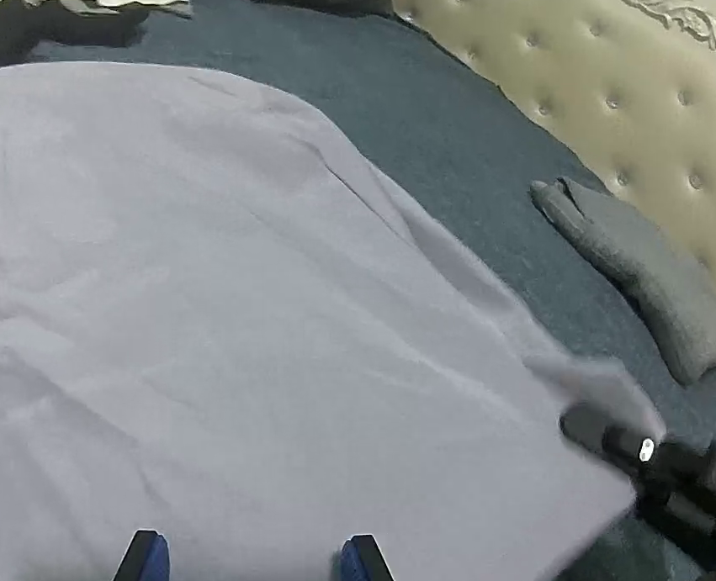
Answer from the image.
The spot located at x=185, y=340 vs the spot at x=595, y=158: is the first one farther from the camera? Yes or no? Answer: no
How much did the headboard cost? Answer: I can't tell its price from the photo.
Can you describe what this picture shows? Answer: A pale cloth is spread over a dark blue-grey surface beside a cream tufted headboard, with gripper fingers at the bottom, a black device at the cloth's right corner and a grey folded fabric item nearby.
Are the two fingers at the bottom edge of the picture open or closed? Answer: They are open, with a clear gap between them.
Guess how far the spot at x=161, y=325 is from the lens. Use cm. Digits only. Answer: 15.1
